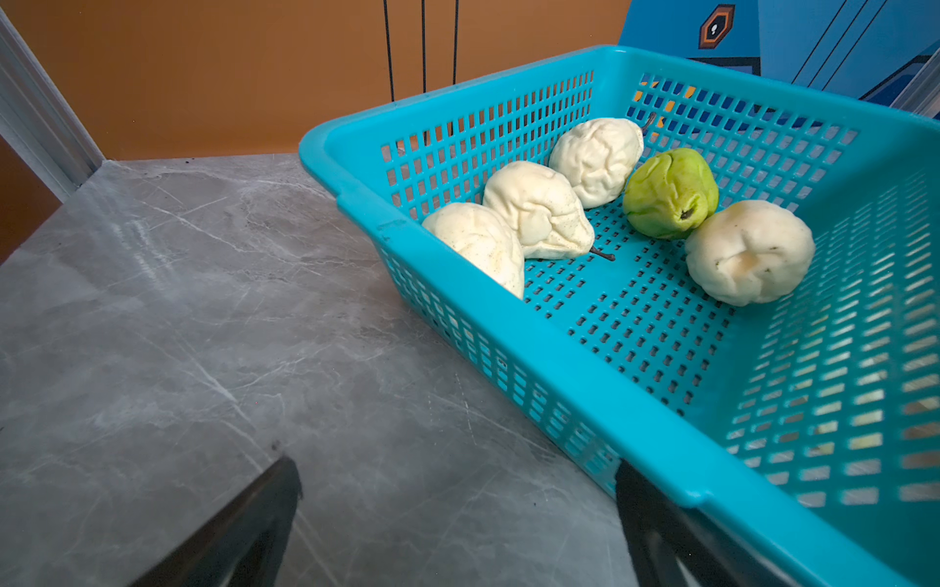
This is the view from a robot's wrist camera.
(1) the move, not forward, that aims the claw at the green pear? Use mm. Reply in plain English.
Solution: It needs 153 millimeters to the right and 37 millimeters up.
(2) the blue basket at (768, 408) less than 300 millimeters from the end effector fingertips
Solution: Yep.
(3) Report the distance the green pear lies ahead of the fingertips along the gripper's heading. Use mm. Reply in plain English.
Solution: Approx. 179 millimeters.
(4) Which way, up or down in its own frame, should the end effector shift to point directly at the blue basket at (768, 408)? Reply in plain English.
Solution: To aim directly at the blue basket at (768, 408), the end effector must shift, in its own frame, down.
